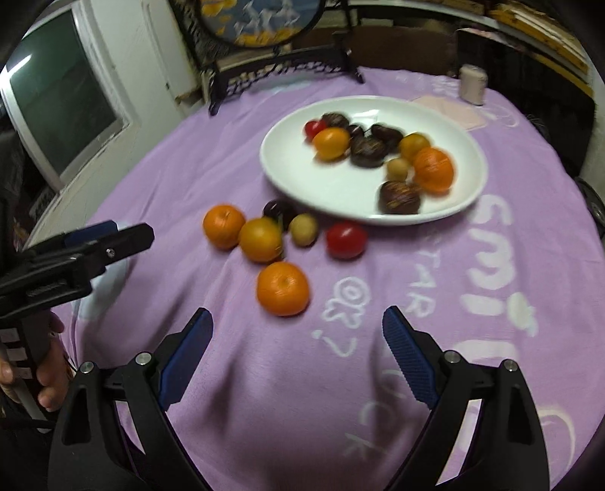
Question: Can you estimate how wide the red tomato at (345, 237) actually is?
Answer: ~0.030 m

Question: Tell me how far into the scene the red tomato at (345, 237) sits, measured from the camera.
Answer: ~0.168 m

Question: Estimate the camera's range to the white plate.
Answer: ~0.220 m

